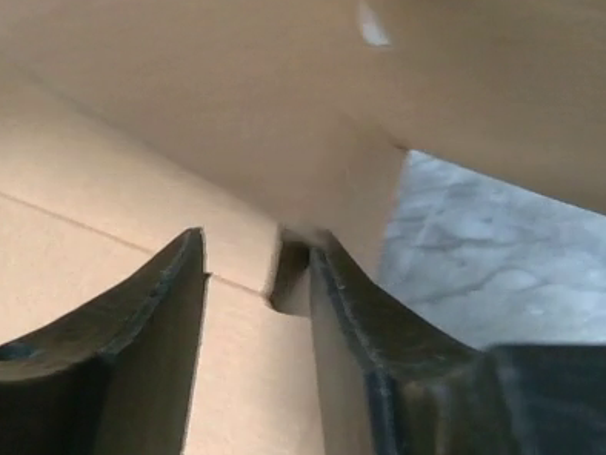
As for point (26, 381) and point (520, 209), the farther away is point (520, 209).
The depth of point (6, 248) is 26cm.
The Euclidean distance from point (26, 381) to point (40, 229) measures 23cm.
Looking through the camera, point (40, 229) is about 26cm away.
The picture puts point (120, 234) at a depth of 25cm.
In this image, the depth of point (33, 252) is roughly 26cm.
